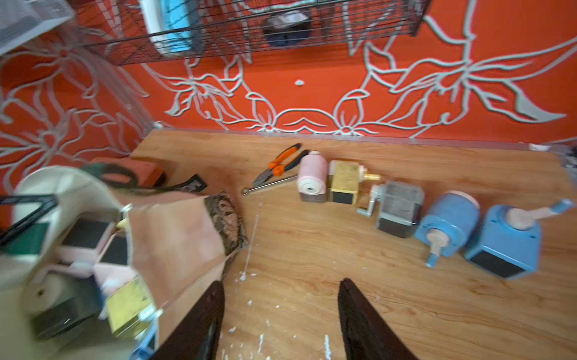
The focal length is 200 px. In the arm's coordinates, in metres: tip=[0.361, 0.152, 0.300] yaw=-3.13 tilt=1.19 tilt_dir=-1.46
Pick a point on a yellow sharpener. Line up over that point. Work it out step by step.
Yellow sharpener: at (347, 173)
Where the gripper would land: (325, 340)
Gap right in the picture ≈ 0.081 m
Gap up in the picture ≈ 0.255 m
Picture right, in the arm's axes = (cos(yaw), sin(yaw)) = (cos(-3.13), sin(-3.13)) = (-1.000, -0.012)
Picture up, in the arm's axes = (-sin(yaw), cos(yaw)) = (0.012, -1.000)
Move = gap right · picture right + gap up · picture up = 0.081 · (-1.000, -0.012) + 0.255 · (0.012, -1.000) = (-0.078, -0.256) m
Goal = tip + move = (0.361, 0.152) + (-0.078, -0.256) = (0.283, -0.104) m
Distance to move = √((-0.078)² + (-0.256)²) = 0.268 m
Lined up before the move (within 0.02 m)? 0.268 ≥ 0.02, so no
